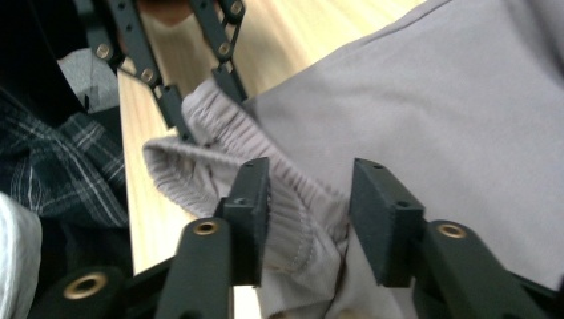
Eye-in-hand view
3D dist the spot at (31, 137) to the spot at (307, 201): 29.9 cm.
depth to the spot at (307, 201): 12.6 cm.
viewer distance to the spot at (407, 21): 21.0 cm.
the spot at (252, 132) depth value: 14.6 cm.
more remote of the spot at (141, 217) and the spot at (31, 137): The spot at (31, 137).
